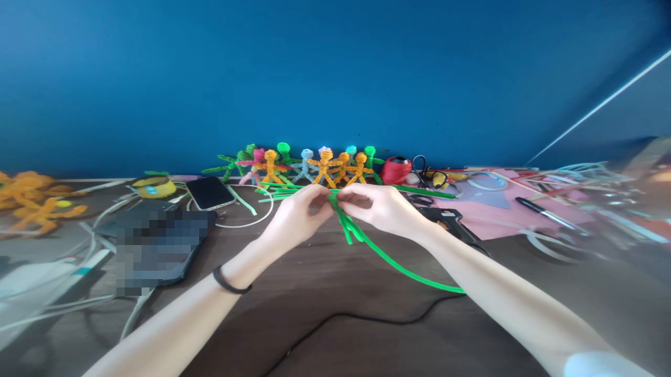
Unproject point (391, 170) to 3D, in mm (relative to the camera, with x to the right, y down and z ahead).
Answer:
(155, -67, 420)

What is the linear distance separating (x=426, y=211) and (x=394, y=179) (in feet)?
0.426

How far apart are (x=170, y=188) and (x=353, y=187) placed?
0.438 m

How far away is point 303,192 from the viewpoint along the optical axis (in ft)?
0.658

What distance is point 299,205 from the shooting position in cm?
19.4

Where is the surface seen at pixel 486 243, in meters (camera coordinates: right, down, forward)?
(0.293, 0.133, 0.312)

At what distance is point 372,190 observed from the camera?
7.66 inches

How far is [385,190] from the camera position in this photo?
7.52 inches

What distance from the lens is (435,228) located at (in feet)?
0.614

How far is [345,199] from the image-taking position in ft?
0.784

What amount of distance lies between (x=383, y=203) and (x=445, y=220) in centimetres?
23.6

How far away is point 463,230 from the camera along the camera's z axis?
316 millimetres

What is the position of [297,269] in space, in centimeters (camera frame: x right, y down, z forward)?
(-5.0, 16.6, 26.3)

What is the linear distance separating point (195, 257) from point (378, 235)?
0.301 m

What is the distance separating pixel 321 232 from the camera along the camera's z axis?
32.0 cm

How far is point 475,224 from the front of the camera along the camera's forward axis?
13.61 inches

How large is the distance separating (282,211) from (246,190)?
277 millimetres

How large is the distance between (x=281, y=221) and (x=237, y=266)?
0.235ft
